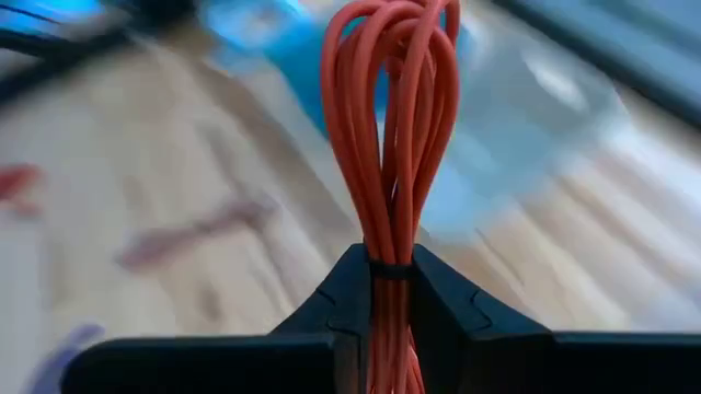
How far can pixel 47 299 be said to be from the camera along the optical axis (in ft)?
1.19

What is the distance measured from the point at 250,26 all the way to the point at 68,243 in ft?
1.26

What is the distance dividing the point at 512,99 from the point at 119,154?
0.49 m

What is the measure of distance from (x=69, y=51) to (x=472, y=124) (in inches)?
22.12

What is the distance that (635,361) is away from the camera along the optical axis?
0.04m

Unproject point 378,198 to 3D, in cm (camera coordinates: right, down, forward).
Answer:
(0.5, 0.0, 8.9)

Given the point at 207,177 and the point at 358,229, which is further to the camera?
the point at 207,177

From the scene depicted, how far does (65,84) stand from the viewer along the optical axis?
550 millimetres

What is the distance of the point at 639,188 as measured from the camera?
0.34 m

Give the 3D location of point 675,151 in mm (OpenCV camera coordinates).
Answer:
(317, -46, 351)

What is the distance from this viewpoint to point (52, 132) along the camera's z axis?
0.50 m

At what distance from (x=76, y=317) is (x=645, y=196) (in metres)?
0.56

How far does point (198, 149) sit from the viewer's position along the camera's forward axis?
44.3cm

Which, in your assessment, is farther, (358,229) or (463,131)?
(463,131)

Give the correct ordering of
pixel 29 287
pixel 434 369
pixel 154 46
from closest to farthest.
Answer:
pixel 434 369
pixel 29 287
pixel 154 46

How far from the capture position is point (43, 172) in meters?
0.46

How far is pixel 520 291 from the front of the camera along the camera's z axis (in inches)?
11.98
